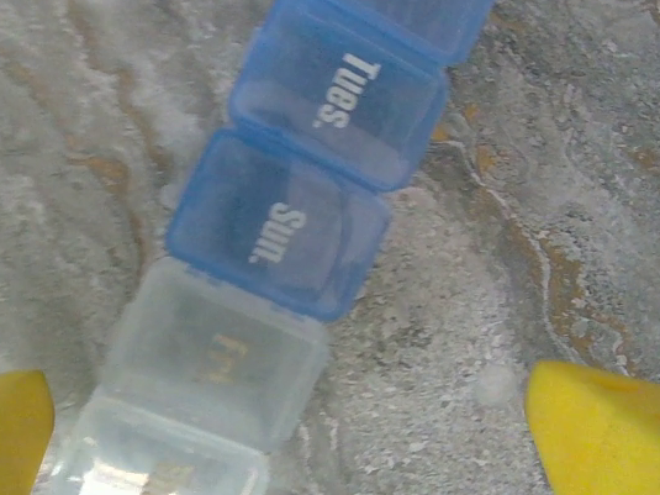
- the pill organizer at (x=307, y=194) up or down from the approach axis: up
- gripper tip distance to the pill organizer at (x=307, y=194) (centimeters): 4
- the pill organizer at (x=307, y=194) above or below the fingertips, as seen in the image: above
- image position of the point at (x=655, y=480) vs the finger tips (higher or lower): lower
